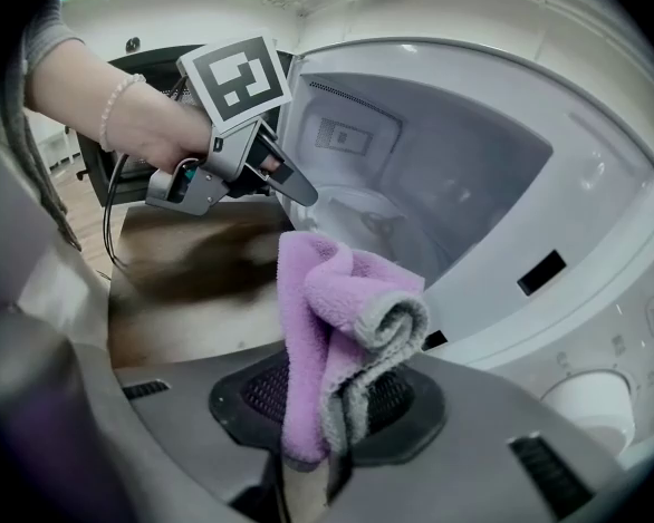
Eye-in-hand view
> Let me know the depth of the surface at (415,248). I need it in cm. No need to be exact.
27 centimetres
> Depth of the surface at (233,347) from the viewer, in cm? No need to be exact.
15 centimetres
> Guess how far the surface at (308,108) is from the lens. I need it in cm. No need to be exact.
21 centimetres
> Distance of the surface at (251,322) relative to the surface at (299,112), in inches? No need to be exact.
12 inches
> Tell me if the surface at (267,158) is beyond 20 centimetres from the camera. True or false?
false
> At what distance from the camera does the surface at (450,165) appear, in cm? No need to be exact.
25 centimetres
